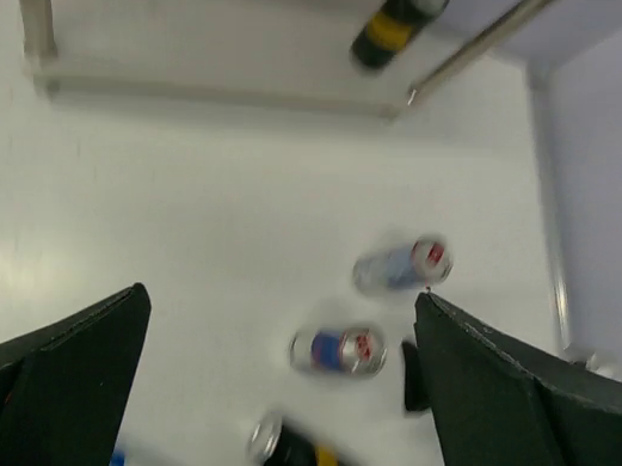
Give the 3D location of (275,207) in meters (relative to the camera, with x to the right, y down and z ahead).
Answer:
(-0.046, -0.032, 0.595)

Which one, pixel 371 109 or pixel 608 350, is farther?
pixel 608 350

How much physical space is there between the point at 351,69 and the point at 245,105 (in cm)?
14.6

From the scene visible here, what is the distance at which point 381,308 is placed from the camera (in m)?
0.632

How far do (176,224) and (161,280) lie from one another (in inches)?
2.64

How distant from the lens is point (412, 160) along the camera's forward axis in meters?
0.711

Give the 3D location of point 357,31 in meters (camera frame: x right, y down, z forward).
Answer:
(0.062, -0.269, 0.632)

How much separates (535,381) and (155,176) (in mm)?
516

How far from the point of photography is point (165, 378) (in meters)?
0.495

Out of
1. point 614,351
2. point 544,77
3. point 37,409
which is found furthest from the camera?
point 544,77

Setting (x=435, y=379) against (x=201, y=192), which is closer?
(x=435, y=379)

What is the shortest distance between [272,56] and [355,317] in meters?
0.341

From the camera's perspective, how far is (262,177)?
0.597 meters

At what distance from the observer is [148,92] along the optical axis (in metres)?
0.555

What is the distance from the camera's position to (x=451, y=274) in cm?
69.8

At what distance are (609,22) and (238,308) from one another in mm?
769

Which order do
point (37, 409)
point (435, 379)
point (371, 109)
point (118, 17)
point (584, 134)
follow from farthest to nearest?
point (584, 134), point (371, 109), point (118, 17), point (435, 379), point (37, 409)

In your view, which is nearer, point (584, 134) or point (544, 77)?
point (584, 134)

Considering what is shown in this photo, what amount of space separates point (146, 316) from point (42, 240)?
394mm

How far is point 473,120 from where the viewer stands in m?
0.790

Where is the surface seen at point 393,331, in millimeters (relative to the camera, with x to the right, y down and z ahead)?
(111, 134, 633)

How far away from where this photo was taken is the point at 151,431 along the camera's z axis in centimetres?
47.6

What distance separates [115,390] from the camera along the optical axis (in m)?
0.121
